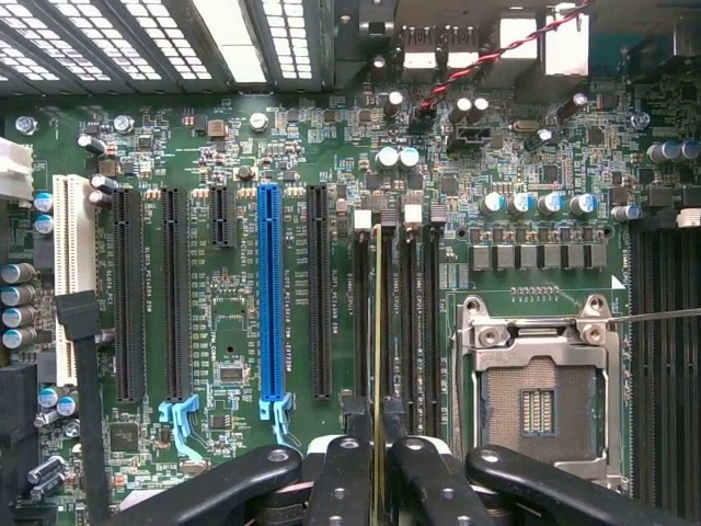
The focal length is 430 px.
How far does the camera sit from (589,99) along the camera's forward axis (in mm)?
194

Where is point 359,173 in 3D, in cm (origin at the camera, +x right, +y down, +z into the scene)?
(0.5, -4.2, 19.1)

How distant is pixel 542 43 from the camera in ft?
0.540

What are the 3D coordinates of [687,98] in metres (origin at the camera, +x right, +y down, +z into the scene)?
(0.155, -0.078, 0.196)

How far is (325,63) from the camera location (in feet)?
0.542

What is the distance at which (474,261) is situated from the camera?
0.187 meters

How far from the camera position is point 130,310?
181 mm

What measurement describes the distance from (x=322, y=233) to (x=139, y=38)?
0.095 meters

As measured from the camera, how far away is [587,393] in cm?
19.2

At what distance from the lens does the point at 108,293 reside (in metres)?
0.188

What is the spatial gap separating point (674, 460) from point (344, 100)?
220mm

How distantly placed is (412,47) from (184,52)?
89 mm

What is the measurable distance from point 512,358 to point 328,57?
0.145 m

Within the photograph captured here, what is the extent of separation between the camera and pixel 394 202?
0.191 m

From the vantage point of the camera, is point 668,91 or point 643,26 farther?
point 668,91

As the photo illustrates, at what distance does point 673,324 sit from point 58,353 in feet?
0.873

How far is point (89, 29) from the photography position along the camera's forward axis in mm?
138

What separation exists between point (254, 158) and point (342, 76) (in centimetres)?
5.3

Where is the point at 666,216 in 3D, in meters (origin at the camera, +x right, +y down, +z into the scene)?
(0.132, -0.022, 0.177)
